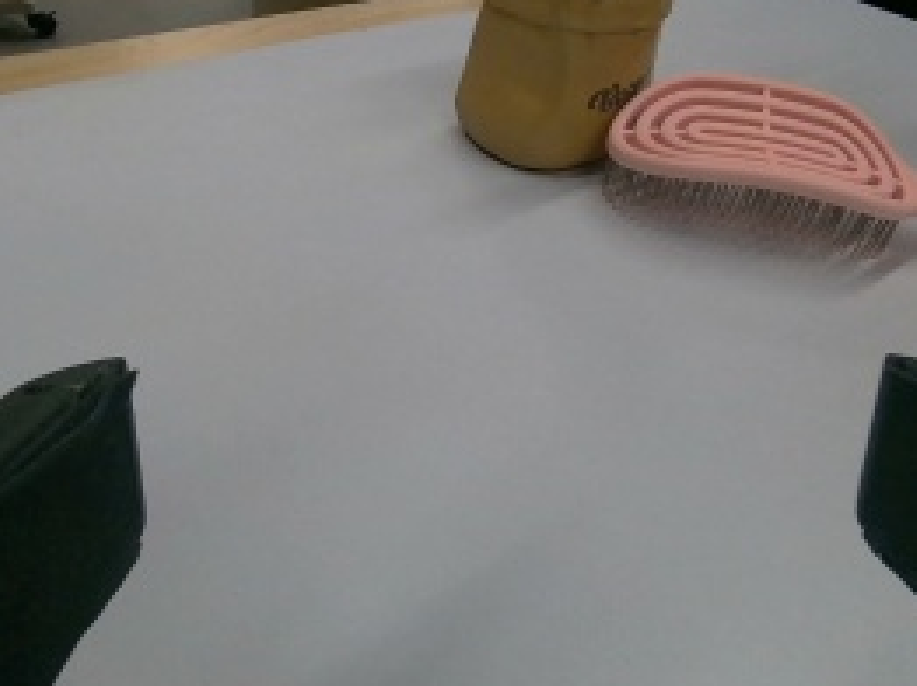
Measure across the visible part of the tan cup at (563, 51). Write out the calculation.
Actual size ≈ 7.4 cm
Endpoints: (477, 29), (650, 74)
Apparent size = √((650 - 477)² + (74 - 29)²) = 179 px
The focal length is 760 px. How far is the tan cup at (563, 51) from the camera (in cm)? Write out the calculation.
Distance from the camera = focal length · actual size / apparent size = 760 · 7.4 / 179 = 31.4 cm
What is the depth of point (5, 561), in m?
0.061
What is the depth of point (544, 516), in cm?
19.1
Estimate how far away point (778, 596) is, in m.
0.179
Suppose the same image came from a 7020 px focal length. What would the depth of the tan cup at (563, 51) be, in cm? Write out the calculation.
Distance from the camera = focal length · actual size / apparent size = 7020 · 7.4 / 179 = 290.2 cm
